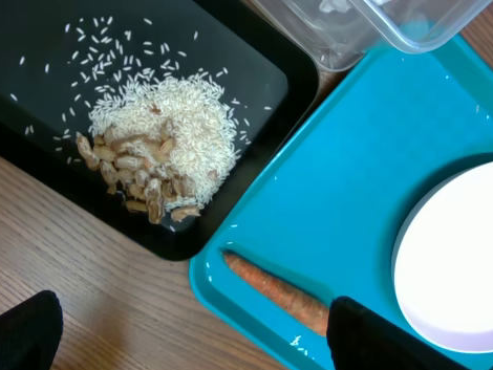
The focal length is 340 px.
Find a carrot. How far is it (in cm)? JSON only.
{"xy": [303, 307], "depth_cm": 30.2}
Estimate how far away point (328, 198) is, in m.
0.303
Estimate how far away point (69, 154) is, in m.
0.286
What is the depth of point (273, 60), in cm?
27.2
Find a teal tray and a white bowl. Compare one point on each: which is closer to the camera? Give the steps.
Teal tray: at (422, 116), depth ≈ 28.9 cm
White bowl: at (462, 253), depth ≈ 31.8 cm
Depths: 28.9 < 31.8
Answer: teal tray
